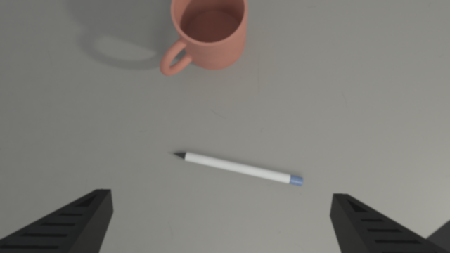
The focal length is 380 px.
remaining end effector advance to the mug near (207, 29): 35.1cm
the mug near (207, 29) lateral position vs fingertips: left 2.1cm
the pen near (241, 168) from gripper fingertips: 29.9cm
fingertips to the spot at (60, 143): 36.8cm
the spot at (38, 161) distance (gripper tips): 38.0cm
